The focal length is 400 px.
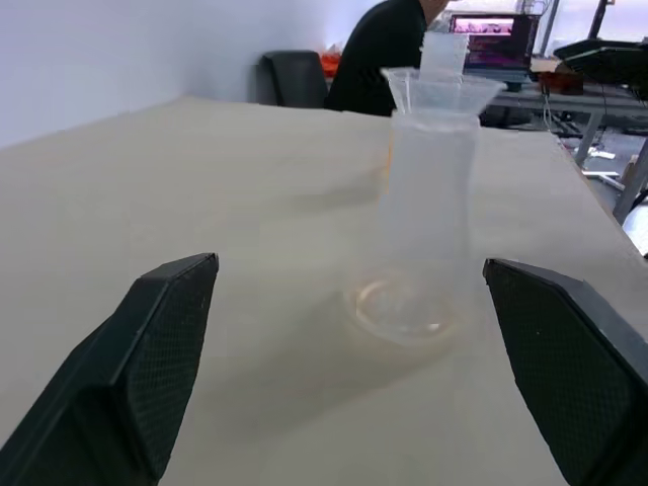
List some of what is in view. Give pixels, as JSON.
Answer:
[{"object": "bottle", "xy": [421, 232]}, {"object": "funnel", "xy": [442, 90]}]

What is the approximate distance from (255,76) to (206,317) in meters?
1.004

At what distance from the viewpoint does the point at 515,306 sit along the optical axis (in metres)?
0.088

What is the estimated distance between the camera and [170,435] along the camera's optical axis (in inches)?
2.82

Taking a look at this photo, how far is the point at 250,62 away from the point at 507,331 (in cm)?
101.4

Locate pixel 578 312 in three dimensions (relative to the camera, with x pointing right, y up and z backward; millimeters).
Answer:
(44, -12, -68)

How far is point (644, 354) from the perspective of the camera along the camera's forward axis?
0.060 meters

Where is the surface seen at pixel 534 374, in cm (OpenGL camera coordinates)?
(4.2, -2.6, -7.9)

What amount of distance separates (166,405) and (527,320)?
72mm

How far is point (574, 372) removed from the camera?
2.67 inches

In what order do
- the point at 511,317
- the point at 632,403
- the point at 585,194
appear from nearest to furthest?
the point at 632,403 → the point at 511,317 → the point at 585,194

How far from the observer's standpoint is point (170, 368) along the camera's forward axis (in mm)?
71

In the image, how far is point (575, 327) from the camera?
0.223ft

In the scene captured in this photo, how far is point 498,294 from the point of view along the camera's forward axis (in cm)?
9.7

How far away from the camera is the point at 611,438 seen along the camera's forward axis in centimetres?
6.1

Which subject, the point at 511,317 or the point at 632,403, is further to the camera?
the point at 511,317

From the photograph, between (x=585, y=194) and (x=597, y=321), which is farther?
(x=585, y=194)
